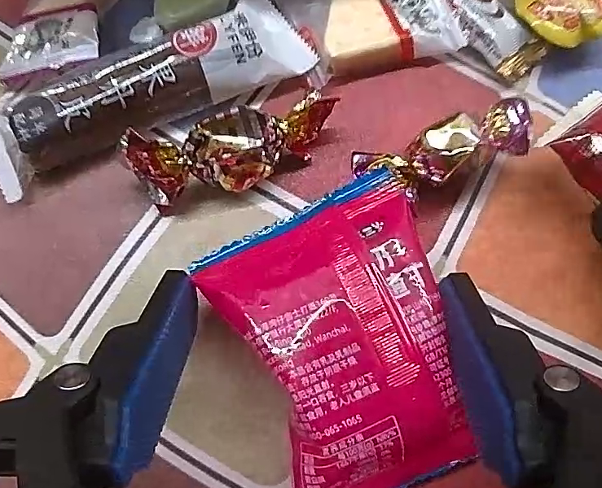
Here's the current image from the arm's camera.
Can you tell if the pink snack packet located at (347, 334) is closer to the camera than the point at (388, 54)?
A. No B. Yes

B. Yes

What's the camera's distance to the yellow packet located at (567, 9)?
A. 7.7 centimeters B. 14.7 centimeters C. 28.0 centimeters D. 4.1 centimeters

B. 14.7 centimeters

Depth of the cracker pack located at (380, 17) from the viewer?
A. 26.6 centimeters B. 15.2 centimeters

B. 15.2 centimeters

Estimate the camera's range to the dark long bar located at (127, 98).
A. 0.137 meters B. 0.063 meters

A. 0.137 meters

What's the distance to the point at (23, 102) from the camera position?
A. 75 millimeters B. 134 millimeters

B. 134 millimeters

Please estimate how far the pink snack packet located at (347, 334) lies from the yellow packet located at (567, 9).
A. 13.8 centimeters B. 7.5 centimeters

A. 13.8 centimeters

